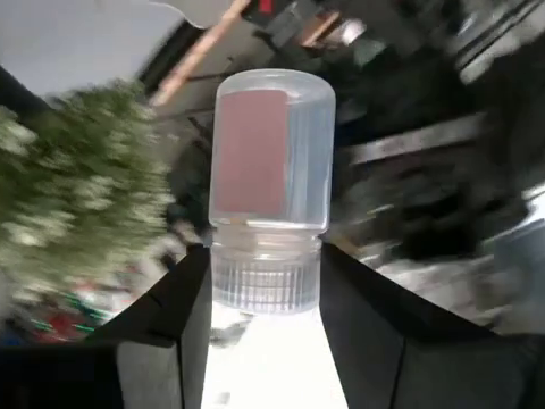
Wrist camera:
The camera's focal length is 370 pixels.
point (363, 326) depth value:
8 cm
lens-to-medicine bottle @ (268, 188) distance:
10 cm
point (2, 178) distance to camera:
24 cm
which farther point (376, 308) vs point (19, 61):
point (19, 61)
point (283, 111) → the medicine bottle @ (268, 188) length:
2 cm
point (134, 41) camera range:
46 cm
